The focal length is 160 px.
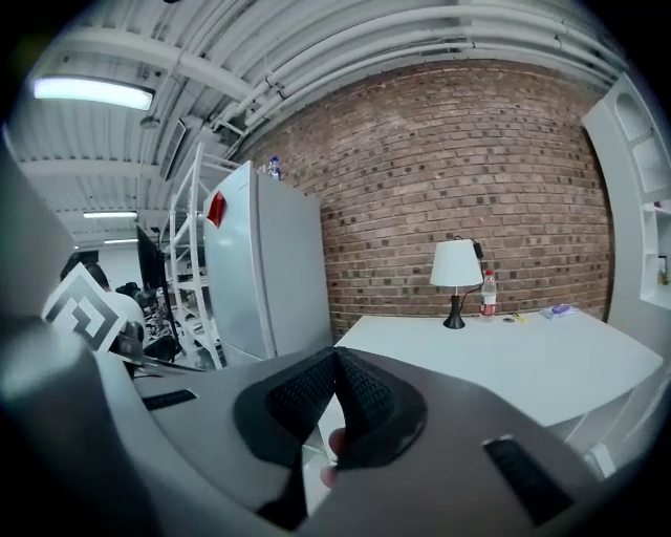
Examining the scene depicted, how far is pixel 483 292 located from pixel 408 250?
43.4cm

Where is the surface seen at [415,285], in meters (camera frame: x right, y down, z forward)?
(0.445, 0.092, 0.835)

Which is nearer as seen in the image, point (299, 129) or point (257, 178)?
point (257, 178)

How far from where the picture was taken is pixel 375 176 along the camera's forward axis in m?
0.870

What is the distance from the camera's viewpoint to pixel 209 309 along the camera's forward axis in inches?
55.44

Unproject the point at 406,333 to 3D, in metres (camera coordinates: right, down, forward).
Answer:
(0.285, 0.261, 0.594)

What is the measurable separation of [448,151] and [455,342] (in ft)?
3.169

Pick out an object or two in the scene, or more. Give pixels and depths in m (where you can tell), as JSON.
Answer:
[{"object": "white desk", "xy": [504, 361]}, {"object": "bottle", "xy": [489, 294]}, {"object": "lamp", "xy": [455, 266], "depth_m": 0.488}]

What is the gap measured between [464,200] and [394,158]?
467mm

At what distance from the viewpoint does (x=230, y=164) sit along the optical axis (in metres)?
0.942

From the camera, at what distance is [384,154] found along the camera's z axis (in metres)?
0.828

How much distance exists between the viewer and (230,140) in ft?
4.231

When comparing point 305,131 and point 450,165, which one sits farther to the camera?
point 305,131

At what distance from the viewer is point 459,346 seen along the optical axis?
16.58 inches

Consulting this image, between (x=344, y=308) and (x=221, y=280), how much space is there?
75.4 cm

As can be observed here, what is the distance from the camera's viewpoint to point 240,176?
0.540 meters

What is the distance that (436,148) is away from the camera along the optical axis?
683 millimetres

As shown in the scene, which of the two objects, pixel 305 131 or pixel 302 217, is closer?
pixel 302 217
